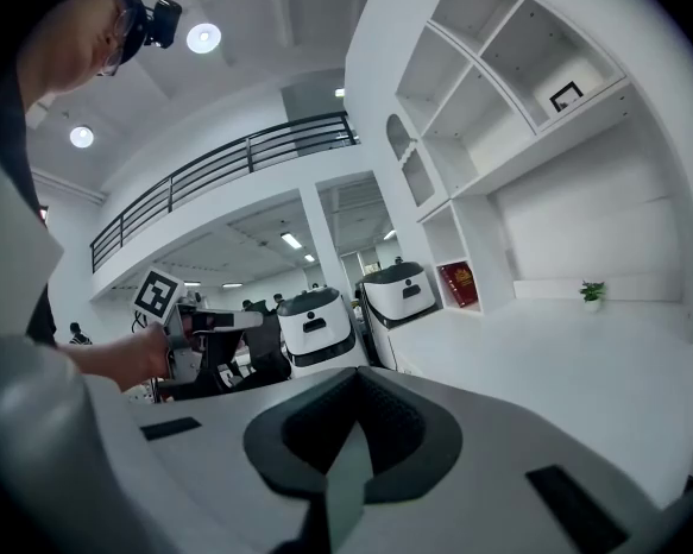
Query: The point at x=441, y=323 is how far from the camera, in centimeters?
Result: Along the camera's viewing axis, the point at x=441, y=323 is 73.9 cm out.
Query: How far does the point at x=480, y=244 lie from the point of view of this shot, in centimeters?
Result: Along the camera's viewing axis, the point at x=480, y=244 is 63.4 cm out.
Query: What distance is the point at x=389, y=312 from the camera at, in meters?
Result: From the lens, the point at x=389, y=312 is about 1.350 m away.
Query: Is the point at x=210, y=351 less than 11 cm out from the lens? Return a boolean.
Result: False
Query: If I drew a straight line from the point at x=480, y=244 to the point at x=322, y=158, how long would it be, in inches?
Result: Measured in 3D, the distance from the point at x=480, y=244 to the point at x=322, y=158 is 89.2 in.
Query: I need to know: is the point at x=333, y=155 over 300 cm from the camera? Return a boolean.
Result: False
